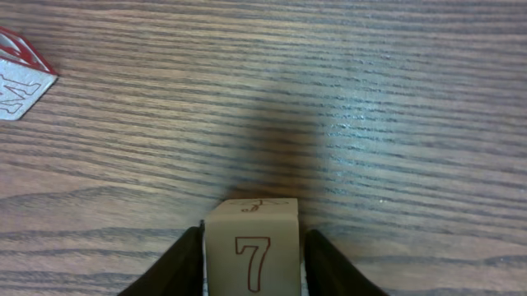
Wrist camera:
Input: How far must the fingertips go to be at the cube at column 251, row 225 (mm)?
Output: approx 20mm
